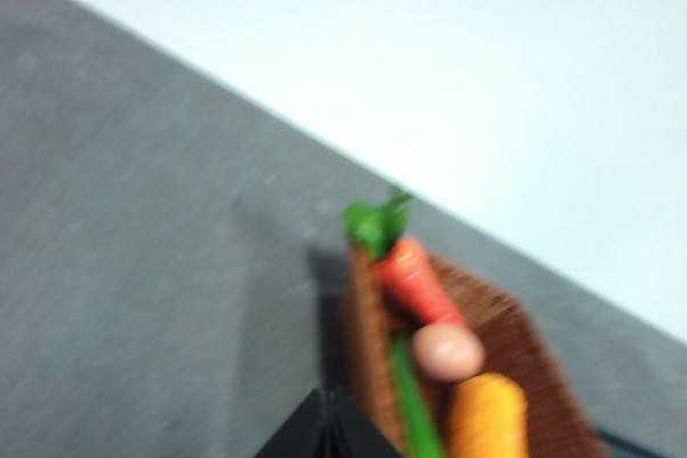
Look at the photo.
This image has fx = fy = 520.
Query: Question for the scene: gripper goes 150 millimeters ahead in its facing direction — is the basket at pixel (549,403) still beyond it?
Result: Yes
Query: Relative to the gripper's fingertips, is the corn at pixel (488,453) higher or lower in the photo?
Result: Lower
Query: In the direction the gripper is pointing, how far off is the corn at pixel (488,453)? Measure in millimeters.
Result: 153 millimeters
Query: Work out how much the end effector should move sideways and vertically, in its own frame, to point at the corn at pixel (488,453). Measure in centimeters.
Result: 9.6 centimeters to the right, 13.9 centimeters down
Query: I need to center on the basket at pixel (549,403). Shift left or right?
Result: Right
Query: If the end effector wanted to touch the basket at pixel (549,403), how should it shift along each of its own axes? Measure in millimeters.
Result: 172 millimeters to the right, 165 millimeters down, 244 millimeters forward
